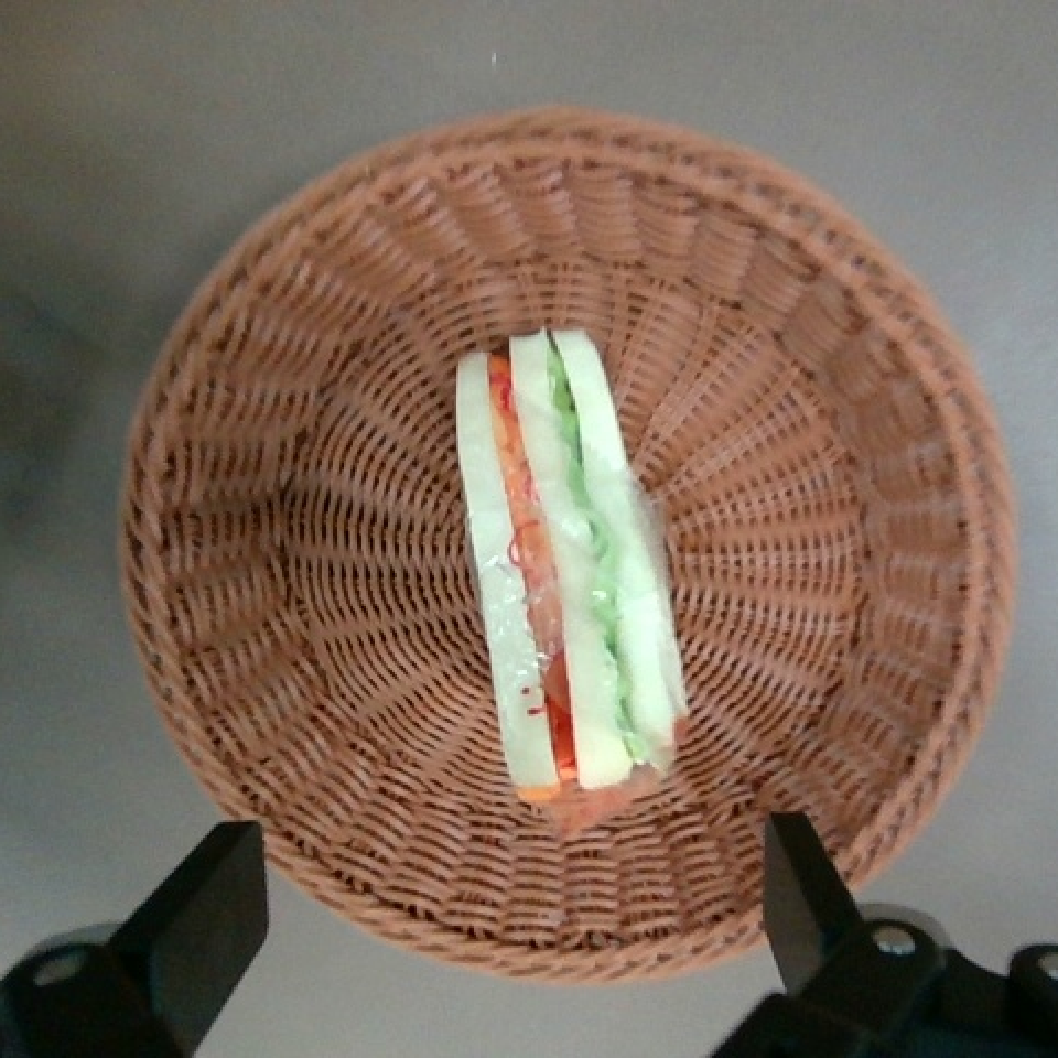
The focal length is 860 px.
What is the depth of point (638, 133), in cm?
24.6
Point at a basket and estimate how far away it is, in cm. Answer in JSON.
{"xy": [325, 419], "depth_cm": 31.0}
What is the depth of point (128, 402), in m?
0.33
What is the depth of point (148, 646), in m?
0.29
